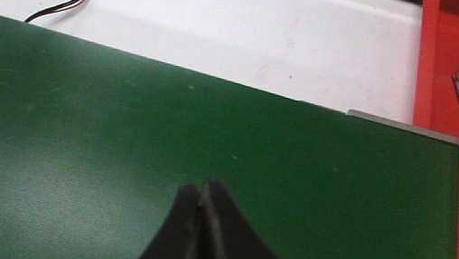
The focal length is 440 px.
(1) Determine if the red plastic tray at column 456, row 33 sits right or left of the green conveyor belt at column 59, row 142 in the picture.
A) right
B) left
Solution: A)
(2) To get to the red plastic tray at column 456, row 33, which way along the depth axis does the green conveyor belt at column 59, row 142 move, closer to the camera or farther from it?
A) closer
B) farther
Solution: B)
